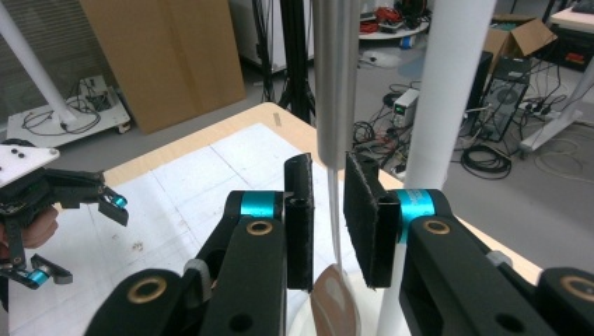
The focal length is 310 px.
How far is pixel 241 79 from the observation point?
2122 mm

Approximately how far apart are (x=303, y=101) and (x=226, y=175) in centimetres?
110.8

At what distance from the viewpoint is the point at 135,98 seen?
1785 mm

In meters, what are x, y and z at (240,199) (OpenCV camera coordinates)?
(-0.016, 0.009, 0.083)

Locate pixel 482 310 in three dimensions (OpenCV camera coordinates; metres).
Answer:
(0.029, 0.023, 0.048)

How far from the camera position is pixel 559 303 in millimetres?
50

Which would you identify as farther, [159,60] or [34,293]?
[159,60]

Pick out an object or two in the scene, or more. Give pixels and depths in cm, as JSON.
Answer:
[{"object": "white stand pole", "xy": [449, 90], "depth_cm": 12.0}]

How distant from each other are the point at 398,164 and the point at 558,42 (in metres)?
1.887

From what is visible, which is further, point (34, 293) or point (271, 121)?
point (271, 121)

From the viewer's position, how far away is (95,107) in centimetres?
203.4

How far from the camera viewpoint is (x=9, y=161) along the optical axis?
0.920ft

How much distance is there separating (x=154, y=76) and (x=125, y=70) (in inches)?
6.10

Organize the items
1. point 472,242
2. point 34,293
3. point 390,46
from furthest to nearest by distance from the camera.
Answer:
point 390,46
point 34,293
point 472,242

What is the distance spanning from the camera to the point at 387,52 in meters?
2.702

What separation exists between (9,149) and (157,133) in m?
1.749

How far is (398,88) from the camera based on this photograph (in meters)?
2.182

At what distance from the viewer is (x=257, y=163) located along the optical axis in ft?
1.995
